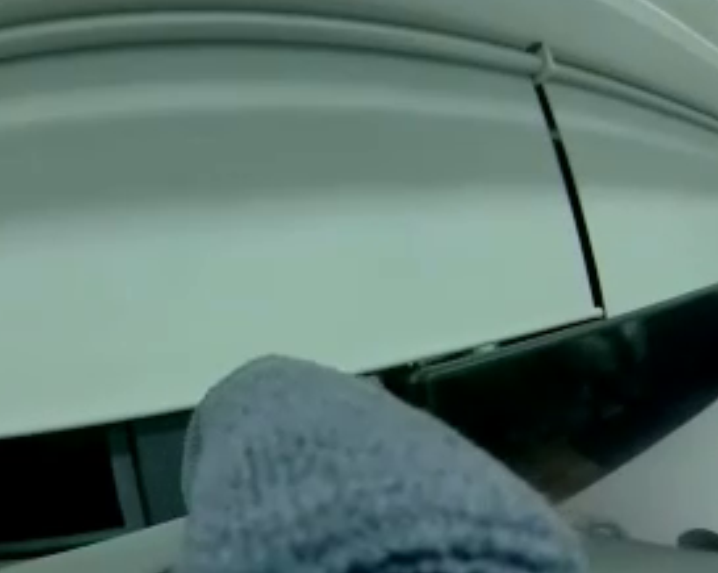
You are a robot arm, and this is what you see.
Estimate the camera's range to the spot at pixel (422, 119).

679 millimeters.

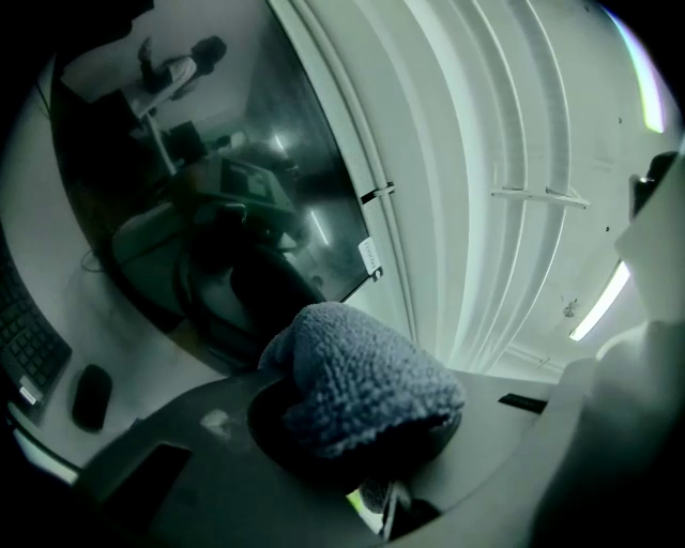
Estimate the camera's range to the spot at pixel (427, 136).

461 millimeters.

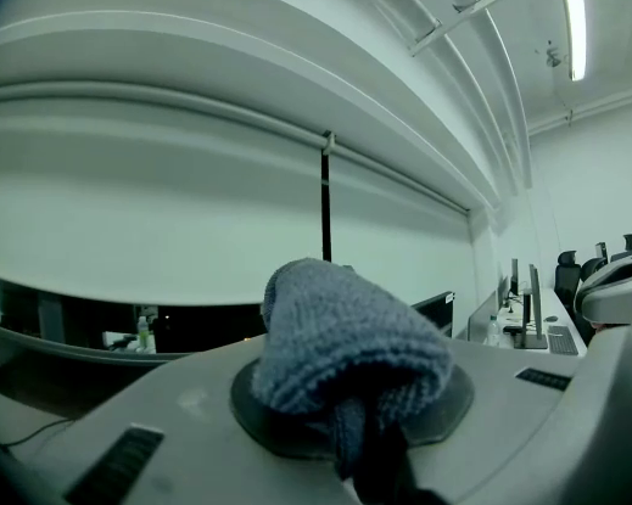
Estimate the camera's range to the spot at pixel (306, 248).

590 millimeters.

